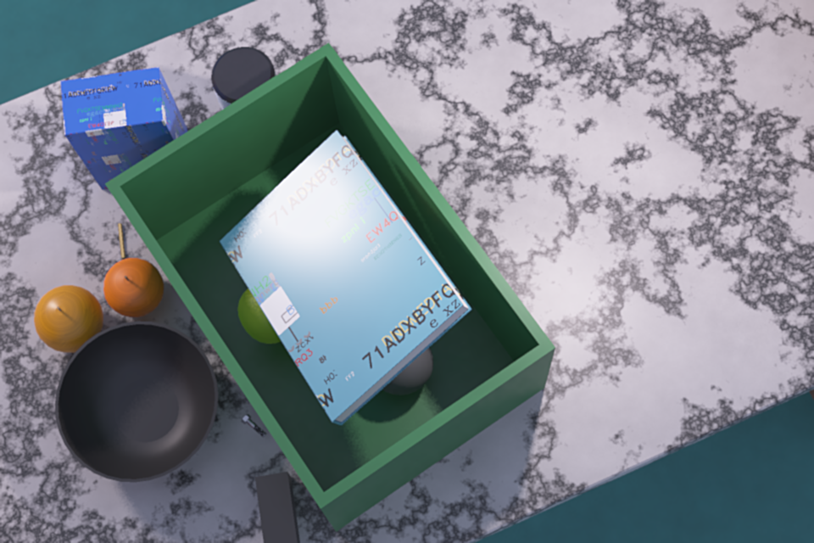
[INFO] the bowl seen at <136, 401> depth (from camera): 4.8 feet.
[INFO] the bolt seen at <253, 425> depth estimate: 4.8 feet.
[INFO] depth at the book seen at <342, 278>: 4.4 feet.
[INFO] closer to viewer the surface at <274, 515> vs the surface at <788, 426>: The surface at <274, 515>.
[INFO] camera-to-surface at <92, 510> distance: 4.7 feet.
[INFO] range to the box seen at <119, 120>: 4.6 feet.
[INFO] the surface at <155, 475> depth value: 4.6 feet.
